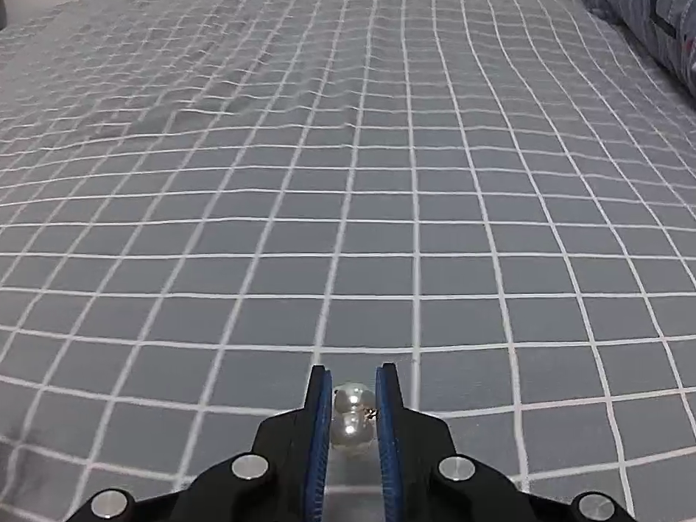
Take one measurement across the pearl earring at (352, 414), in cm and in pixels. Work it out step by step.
Real span ≈ 1.8 cm
Edge pixels: (352, 447), (353, 382)
Span in pixels = √((353 - 352)² + (447 - 382)²) = 65 px
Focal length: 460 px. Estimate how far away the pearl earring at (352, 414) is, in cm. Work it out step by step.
Depth = focal length × real span / span in pixels = 460 × 1.8 / 65 = 12.7 cm
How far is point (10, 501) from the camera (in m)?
0.15
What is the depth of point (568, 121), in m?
0.43
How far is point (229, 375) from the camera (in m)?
0.22
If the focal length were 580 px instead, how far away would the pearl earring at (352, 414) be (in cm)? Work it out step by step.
Depth = focal length × real span / span in pixels = 580 × 1.8 / 65 = 16.1 cm
